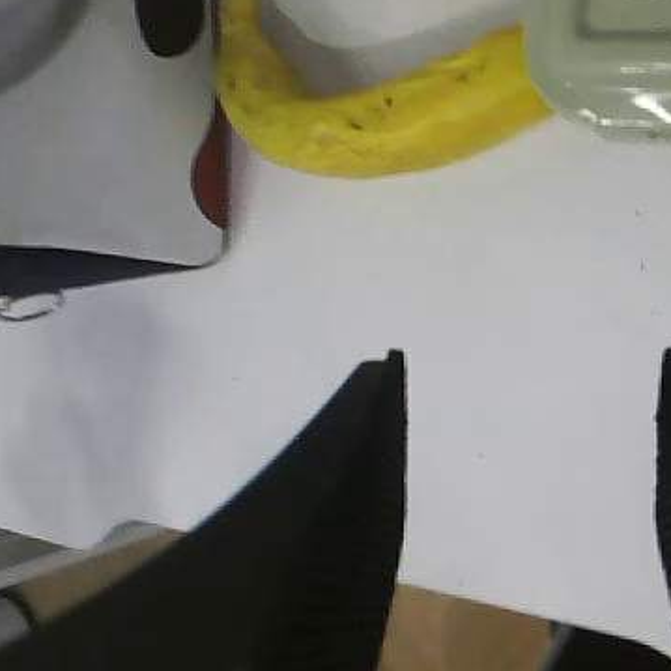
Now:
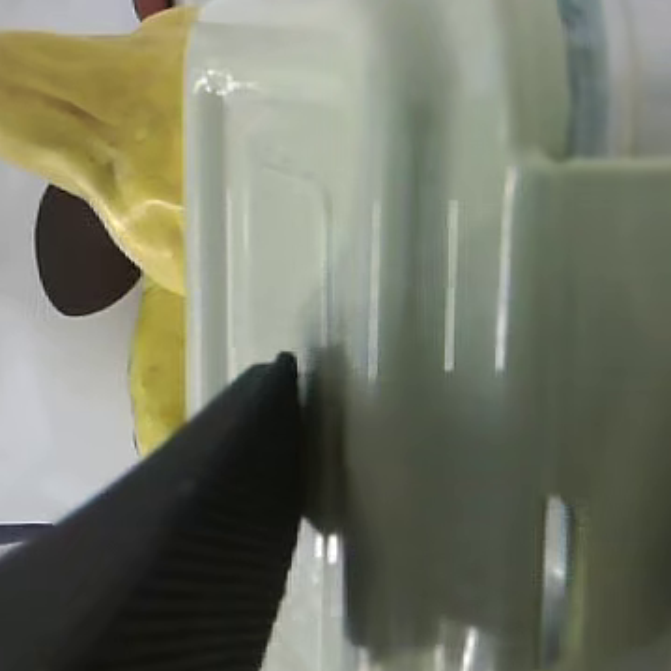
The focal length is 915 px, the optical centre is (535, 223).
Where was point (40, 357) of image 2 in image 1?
[132, 87]
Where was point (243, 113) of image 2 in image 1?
out of view
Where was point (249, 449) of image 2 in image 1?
on the gripper
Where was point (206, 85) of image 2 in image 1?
out of view
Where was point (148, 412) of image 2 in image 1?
[271, 105]
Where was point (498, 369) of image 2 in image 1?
out of view
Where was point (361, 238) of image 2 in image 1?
out of view
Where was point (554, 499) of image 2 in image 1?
out of view
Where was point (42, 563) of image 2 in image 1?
on the gripper
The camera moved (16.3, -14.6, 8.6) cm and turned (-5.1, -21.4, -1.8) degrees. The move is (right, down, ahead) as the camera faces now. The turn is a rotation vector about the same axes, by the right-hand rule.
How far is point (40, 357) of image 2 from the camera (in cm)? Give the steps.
In image 1: (132, 87)
Lens distortion: small
With the camera's turn undone = (132, 87) rotated by (5.1, 21.4, 1.8) degrees = (499, 10)
Disparity in x = 499 − 40 = 459 px
Pixels from centre = 499 − 535 = -36 px
Depth = (focal length × move right − pixels from centre × move ahead) ÷ disparity = (915 × 16.3 − (-36) × 8.6) ÷ 459 = (14914.5 − (-309.6)) ÷ 459 = 15224.1 ÷ 459 = 33.2 cm
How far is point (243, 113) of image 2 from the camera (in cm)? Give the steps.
In image 1: out of view, so can't triangulate
Depth by eye ≈ 12.5 cm
